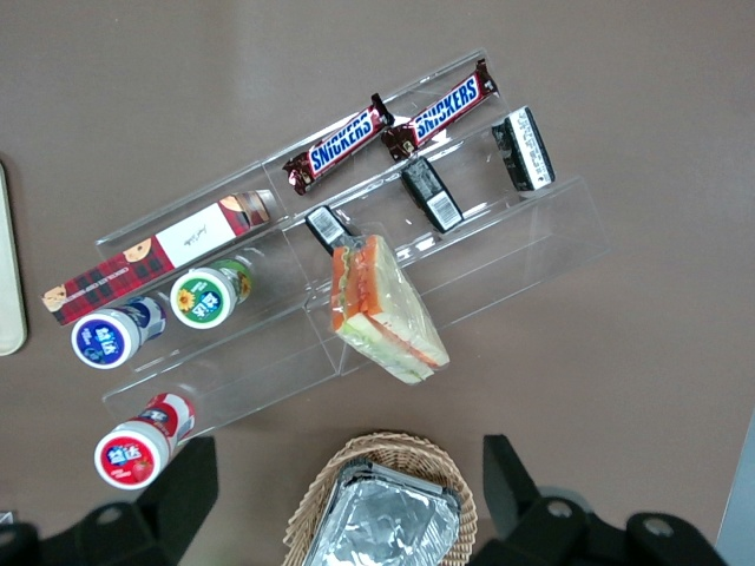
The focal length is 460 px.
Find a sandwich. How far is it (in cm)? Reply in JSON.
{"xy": [383, 309], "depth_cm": 32.6}
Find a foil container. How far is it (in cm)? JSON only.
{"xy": [372, 520], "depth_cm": 58.9}
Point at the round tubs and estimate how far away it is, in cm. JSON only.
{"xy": [207, 295], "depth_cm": 41.4}
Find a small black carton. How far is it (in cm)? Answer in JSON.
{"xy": [325, 224], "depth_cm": 43.2}
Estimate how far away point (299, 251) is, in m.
0.576
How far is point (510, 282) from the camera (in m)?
0.585
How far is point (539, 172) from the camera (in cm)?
42.3
